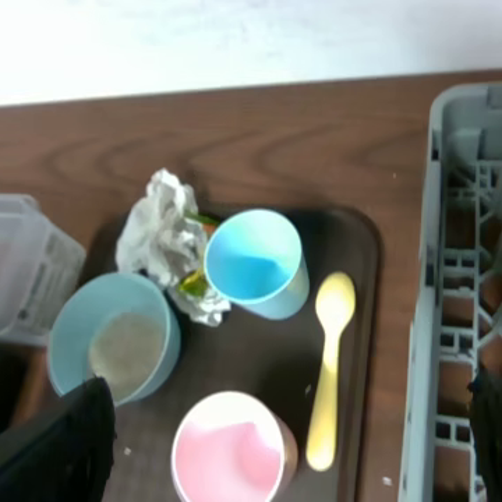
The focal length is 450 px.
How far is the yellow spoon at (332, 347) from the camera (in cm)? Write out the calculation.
Real span ≈ 16.1 cm
Edge pixels: (324, 471), (337, 272)
Apparent span = sqrt((337 - 324)^2 + (471 - 272)^2) = 199 px
Distance = focal length * real span / apparent span = 450 * 16.1 / 199 = 36.4 cm
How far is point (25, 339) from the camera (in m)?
0.433
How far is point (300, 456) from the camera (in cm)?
35.4
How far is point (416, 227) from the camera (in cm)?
41.1
